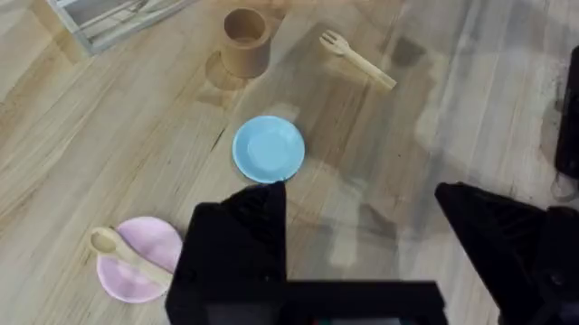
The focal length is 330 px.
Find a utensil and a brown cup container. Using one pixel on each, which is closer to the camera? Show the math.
Utensil: at (335, 41), depth ≈ 42.4 cm
Brown cup container: at (246, 28), depth ≈ 37.9 cm
Compare the depths: 37.9 < 42.4
Closer: brown cup container
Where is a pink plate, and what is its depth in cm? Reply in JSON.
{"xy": [147, 233], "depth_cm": 32.3}
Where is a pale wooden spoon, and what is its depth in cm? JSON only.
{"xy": [107, 244], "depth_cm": 30.8}
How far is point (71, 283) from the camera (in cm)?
31.0
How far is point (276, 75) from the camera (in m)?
0.403
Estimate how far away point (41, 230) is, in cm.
32.1
